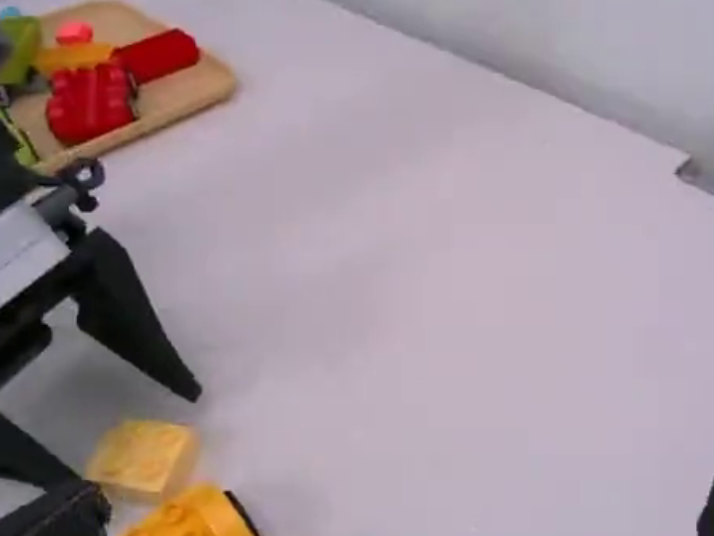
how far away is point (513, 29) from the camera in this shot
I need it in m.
Approximately 0.533 meters
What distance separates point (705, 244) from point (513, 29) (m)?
Approximately 0.263 meters
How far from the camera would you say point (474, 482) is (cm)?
Approximately 27.5 centimeters
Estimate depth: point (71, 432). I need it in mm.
Approximately 314 millimeters
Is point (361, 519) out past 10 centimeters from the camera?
Yes
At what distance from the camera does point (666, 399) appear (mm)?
Approximately 294 millimeters
